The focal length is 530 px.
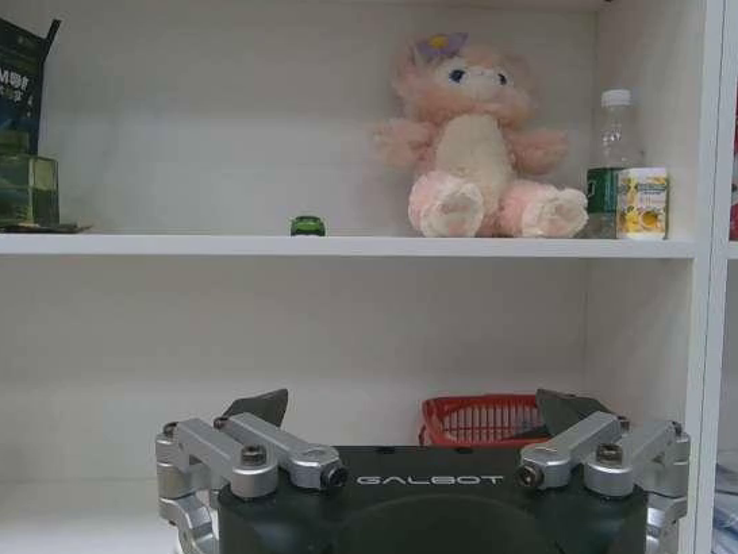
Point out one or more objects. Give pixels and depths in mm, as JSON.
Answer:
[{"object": "shelf", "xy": [306, 246], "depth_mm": 514}, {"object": "red basket", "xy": [484, 420], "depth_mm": 772}]

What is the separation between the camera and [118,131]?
28.69 inches

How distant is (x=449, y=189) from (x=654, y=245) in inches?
8.55

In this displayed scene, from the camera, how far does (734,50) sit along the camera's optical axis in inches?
20.57

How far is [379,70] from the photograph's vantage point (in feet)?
2.423

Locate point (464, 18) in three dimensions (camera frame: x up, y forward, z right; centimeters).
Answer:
(36.1, 73.8, 13.3)

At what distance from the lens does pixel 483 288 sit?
0.770 m

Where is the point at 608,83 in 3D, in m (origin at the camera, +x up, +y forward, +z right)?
(0.265, 0.714, 0.327)

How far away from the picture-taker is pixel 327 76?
0.736 meters

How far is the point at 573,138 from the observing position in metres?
0.757

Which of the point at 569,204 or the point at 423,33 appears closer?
the point at 569,204

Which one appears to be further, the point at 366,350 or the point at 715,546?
the point at 366,350

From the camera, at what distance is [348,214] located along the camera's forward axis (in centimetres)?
75.2

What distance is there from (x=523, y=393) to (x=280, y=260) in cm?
40.6

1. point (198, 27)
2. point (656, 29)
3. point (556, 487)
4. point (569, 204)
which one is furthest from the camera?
point (198, 27)

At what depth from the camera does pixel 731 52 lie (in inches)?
20.55

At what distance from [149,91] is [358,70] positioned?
28.5cm

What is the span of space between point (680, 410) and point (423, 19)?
1.937 feet
